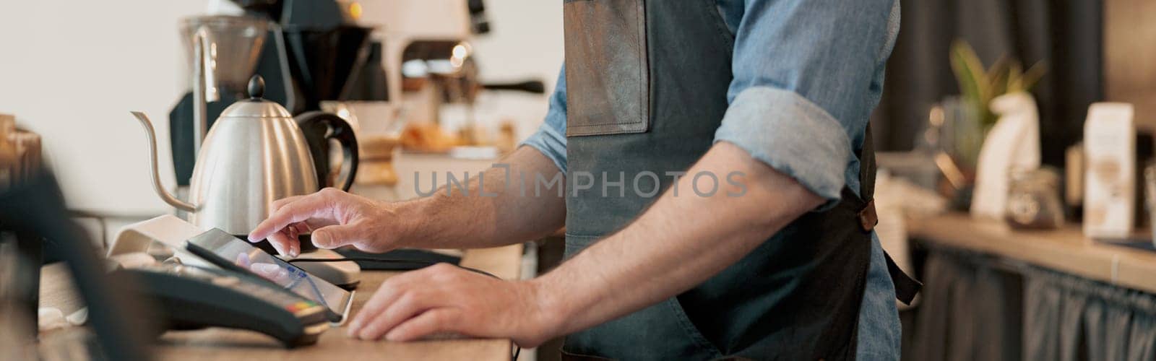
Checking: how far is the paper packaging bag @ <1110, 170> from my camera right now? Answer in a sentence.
From the lens, the paper packaging bag @ <1110, 170> is about 294.9 centimeters away.

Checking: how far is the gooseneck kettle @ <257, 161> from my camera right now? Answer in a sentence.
From the lens, the gooseneck kettle @ <257, 161> is about 187.6 centimeters away.

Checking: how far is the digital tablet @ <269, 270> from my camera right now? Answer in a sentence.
From the lens, the digital tablet @ <269, 270> is about 161.0 centimeters away.

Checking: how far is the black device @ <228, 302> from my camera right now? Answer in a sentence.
From the lens, the black device @ <228, 302> is about 141.5 centimeters away.

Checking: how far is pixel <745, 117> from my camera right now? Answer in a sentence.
From the lens, pixel <745, 117> is about 147.4 centimeters away.

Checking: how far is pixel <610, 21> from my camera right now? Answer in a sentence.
From the lens, pixel <610, 21> is about 168.4 centimeters away.

